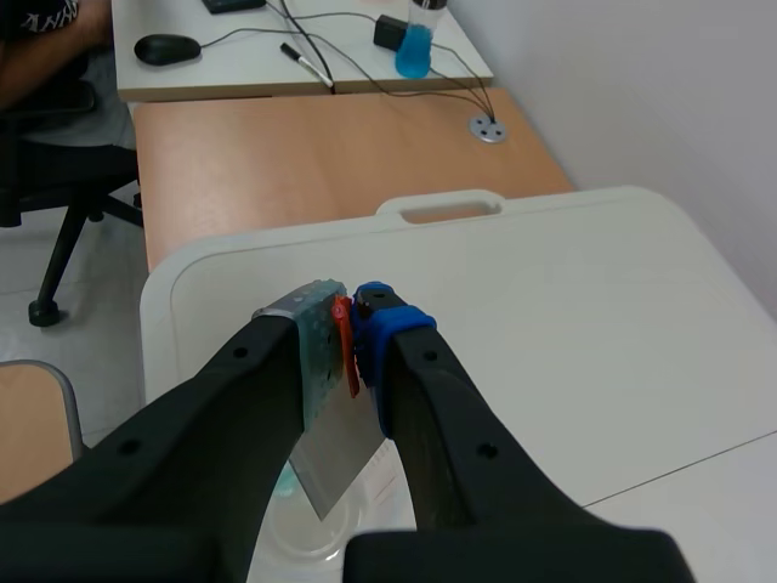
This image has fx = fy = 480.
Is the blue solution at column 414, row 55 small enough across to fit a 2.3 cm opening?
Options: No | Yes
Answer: No
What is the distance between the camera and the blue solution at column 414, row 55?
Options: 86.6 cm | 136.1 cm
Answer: 86.6 cm
